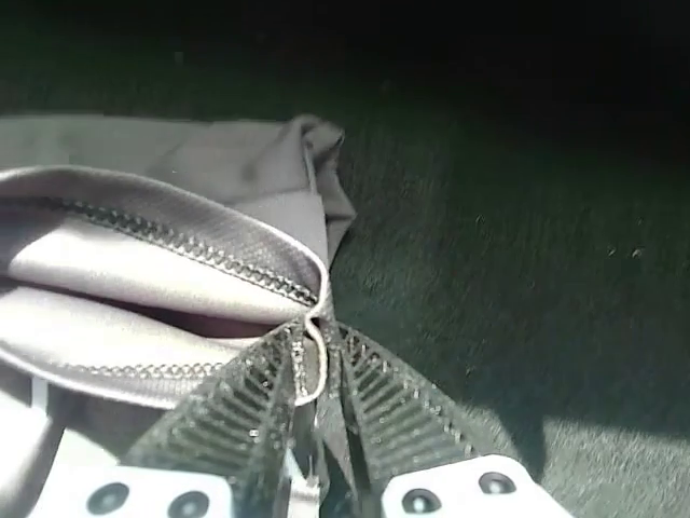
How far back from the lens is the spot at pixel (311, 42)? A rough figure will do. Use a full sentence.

The spot at pixel (311, 42) sits 9 inches from the camera.

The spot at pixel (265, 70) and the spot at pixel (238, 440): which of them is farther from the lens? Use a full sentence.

When the spot at pixel (265, 70) and the spot at pixel (238, 440) are compared by camera distance, the farther is the spot at pixel (265, 70).

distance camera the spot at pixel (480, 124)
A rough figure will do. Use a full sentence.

The spot at pixel (480, 124) sits 10 inches from the camera.

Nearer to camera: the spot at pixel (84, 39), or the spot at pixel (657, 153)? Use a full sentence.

Of the spot at pixel (84, 39) and the spot at pixel (657, 153), the camera is closer to the spot at pixel (84, 39).

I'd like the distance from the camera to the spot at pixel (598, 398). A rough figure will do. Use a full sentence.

The spot at pixel (598, 398) is at a depth of 9 inches.

